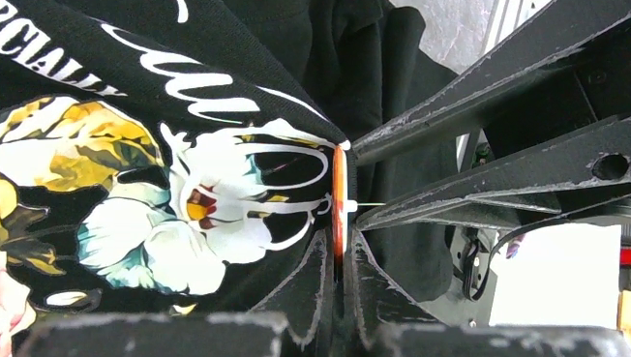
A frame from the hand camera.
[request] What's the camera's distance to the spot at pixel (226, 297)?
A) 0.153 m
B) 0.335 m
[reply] A
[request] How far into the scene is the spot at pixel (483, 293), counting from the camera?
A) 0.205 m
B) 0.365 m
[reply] B
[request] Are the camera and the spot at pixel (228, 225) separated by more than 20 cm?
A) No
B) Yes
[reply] A
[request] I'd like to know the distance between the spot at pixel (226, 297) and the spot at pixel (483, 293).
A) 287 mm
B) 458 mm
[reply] A
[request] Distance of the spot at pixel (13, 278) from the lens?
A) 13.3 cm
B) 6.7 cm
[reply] A
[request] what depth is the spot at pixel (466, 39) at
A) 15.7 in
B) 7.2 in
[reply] A
